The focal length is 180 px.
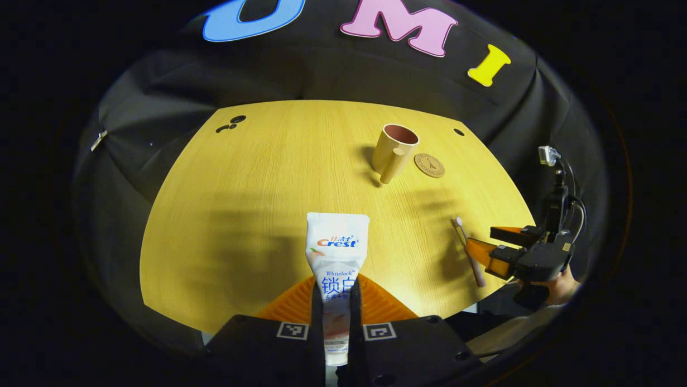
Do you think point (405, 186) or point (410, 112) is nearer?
point (405, 186)

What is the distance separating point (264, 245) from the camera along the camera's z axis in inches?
10.25

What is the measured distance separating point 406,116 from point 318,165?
442mm

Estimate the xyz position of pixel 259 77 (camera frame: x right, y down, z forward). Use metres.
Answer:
(-0.267, -0.432, 0.413)

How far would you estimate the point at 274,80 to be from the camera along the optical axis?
445 millimetres

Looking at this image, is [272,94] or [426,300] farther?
[272,94]

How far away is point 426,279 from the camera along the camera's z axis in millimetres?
259

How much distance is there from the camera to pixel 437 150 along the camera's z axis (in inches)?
19.42

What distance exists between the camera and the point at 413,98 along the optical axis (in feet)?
1.834

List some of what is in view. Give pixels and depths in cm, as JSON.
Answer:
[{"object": "white toothpaste tube", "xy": [337, 252], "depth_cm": 12.5}, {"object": "yellow desktop", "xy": [273, 180], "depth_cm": 34.0}, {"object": "beige cup", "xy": [394, 148], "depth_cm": 29.6}, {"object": "round coaster", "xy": [428, 165], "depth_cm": 43.9}]

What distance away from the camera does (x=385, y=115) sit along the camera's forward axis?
571 mm

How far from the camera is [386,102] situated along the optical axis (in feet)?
1.932

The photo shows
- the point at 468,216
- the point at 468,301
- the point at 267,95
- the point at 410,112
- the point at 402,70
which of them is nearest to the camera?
the point at 468,301

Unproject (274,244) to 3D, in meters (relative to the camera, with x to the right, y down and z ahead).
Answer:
(-0.113, 0.094, 0.264)

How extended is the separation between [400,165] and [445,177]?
0.168 meters

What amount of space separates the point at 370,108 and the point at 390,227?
1.659 ft

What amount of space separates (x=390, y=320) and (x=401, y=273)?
0.217 metres

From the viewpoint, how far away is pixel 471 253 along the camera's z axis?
275mm
